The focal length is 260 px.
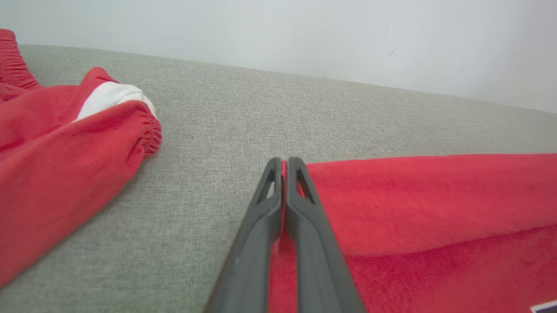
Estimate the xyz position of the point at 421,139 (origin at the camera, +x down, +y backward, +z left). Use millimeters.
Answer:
(-16, -241, -134)

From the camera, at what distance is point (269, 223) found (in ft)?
0.246

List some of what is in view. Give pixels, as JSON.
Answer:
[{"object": "garment", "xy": [445, 195]}]

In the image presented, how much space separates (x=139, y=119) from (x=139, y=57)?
0.553 feet

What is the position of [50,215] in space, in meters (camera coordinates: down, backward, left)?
(0.023, -0.097, 0.087)

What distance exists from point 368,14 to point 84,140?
0.453 meters

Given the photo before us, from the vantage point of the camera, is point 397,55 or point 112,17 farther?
point 397,55

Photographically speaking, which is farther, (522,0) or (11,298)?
(522,0)

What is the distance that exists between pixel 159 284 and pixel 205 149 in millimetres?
82

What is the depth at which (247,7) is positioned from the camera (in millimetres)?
378

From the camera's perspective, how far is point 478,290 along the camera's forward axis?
13.2 centimetres

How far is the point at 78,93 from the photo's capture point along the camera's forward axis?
13.9cm

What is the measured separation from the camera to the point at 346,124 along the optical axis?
9.03 inches

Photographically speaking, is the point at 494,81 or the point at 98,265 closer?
the point at 98,265

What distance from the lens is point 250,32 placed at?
406 millimetres

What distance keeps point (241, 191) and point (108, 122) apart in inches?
2.94

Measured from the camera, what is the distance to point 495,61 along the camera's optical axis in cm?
52.9

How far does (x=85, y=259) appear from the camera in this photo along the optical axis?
0.108 meters
